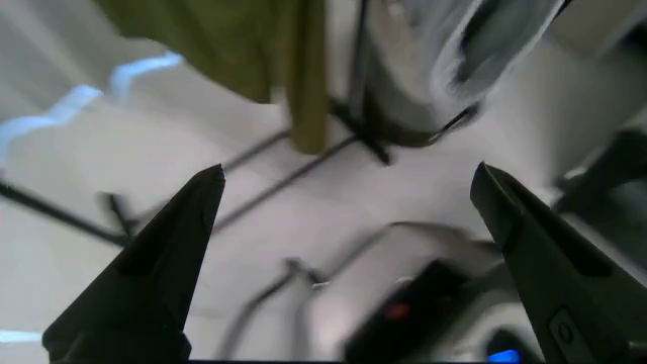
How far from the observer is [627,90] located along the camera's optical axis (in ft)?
3.542

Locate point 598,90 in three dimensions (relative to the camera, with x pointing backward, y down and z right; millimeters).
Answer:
(-1078, -309, 922)

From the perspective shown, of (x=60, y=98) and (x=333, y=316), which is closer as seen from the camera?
(x=333, y=316)

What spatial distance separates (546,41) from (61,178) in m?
1.668

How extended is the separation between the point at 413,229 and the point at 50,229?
3.234 feet

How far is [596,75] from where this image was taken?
1.101 meters

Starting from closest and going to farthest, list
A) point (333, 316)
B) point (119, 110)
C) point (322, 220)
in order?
point (333, 316) → point (322, 220) → point (119, 110)

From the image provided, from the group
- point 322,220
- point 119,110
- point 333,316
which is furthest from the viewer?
point 119,110

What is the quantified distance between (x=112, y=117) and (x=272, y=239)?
0.675 m

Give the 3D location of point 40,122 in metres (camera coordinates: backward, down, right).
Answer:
(-1.034, -0.194, -0.895)

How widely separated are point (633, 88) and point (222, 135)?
1.359 metres

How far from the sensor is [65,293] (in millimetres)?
845

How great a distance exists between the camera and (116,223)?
36.16 inches

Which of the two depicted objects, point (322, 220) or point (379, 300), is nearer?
point (379, 300)

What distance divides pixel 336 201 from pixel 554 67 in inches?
35.31

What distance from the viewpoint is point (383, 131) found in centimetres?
99.1

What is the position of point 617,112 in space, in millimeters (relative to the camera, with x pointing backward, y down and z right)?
(-1048, -229, 955)

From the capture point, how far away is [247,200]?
3.081ft

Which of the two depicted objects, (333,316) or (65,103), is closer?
(333,316)

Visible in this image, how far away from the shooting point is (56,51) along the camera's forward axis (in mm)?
918

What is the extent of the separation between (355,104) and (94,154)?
82.6 centimetres

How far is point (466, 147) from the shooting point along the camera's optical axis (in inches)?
39.21

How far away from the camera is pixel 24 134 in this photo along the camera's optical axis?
102.7 centimetres
